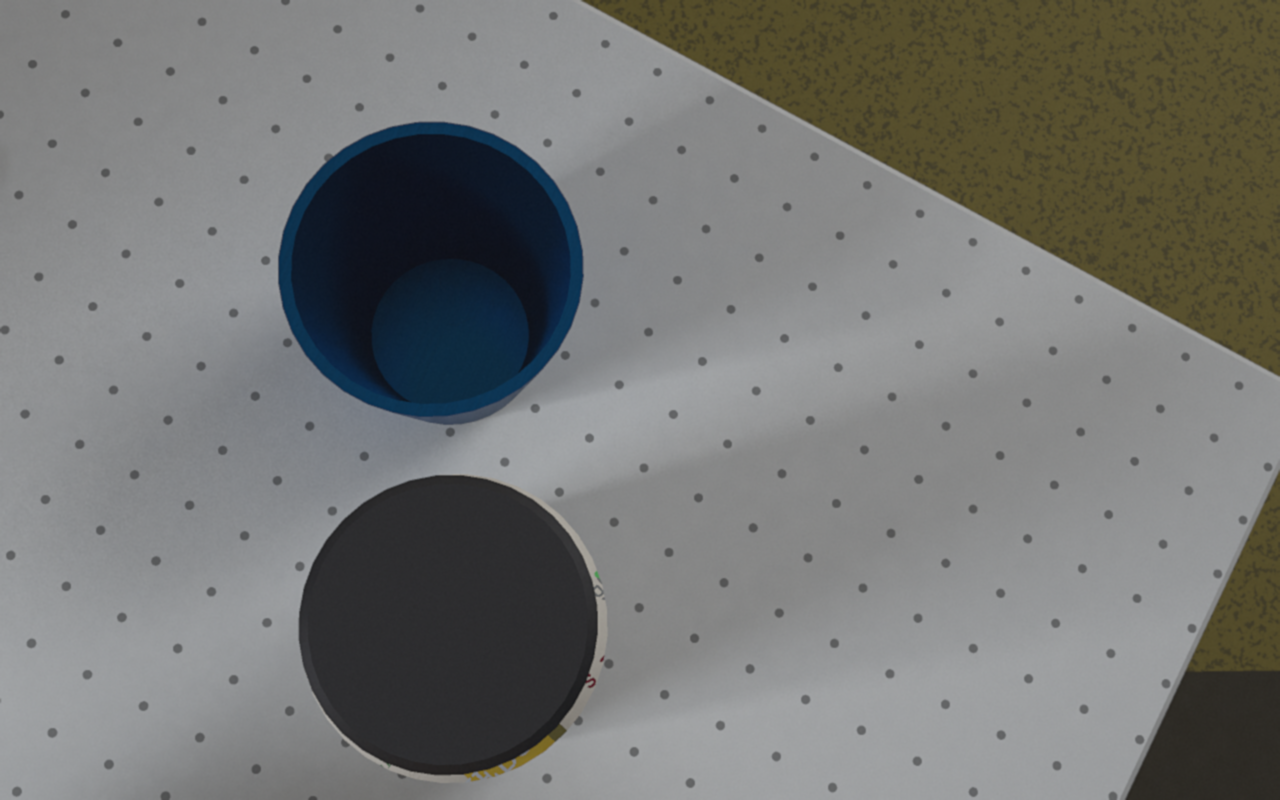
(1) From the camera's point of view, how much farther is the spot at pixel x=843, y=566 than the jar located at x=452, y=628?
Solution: 0.145 meters
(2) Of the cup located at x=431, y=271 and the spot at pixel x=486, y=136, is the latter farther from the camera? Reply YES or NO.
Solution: NO
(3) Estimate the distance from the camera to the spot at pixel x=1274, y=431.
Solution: 0.457 meters
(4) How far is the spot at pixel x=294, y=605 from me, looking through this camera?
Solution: 0.433 meters
